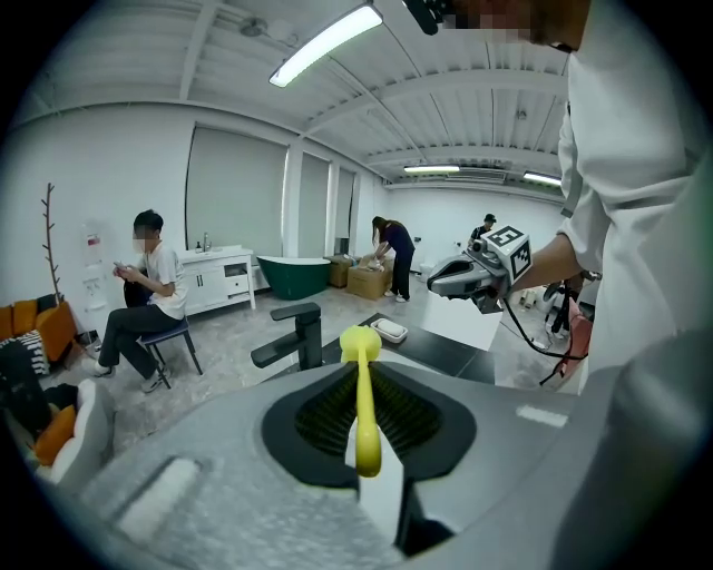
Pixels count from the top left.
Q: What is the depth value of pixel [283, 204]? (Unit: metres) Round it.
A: I'd estimate 2.59 m.
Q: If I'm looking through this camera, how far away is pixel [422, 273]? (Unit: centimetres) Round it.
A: Estimated at 398 cm.
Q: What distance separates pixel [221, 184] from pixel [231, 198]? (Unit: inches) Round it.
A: They're about 10 in apart.
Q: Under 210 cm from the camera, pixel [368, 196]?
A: no
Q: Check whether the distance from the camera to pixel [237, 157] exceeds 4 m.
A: no
